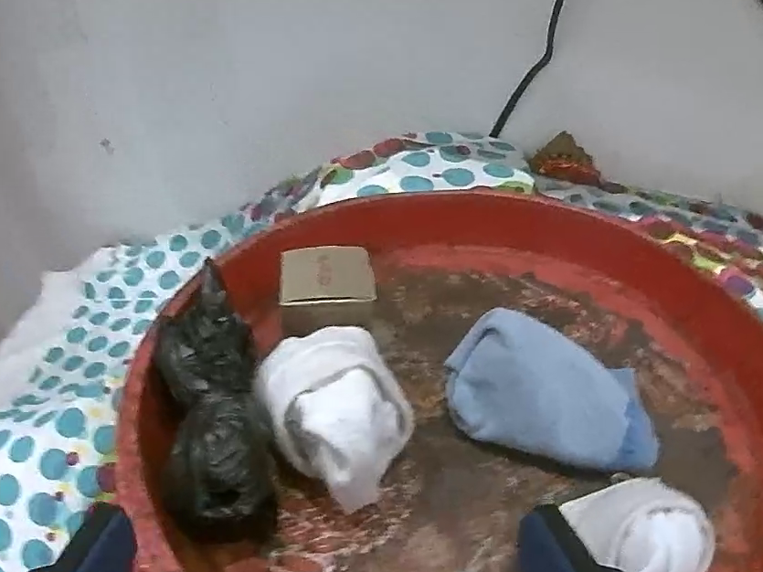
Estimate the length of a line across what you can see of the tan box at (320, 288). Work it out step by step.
Physical span ≈ 4.5 cm
Edge pixels: (280, 294), (375, 282)
Span in the image = √((375 − 280)² + (294 − 282)²) = 96 px
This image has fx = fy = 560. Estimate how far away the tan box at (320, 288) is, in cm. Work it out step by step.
Depth = focal length × physical span / span in the image = 560 × 4.5 / 96 = 26.2 cm
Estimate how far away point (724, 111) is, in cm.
36.0
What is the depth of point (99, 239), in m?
0.72
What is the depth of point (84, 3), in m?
0.49
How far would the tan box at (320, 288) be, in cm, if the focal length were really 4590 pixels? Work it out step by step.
Depth = focal length × physical span / span in the image = 4590 × 4.5 / 96 = 215.2 cm
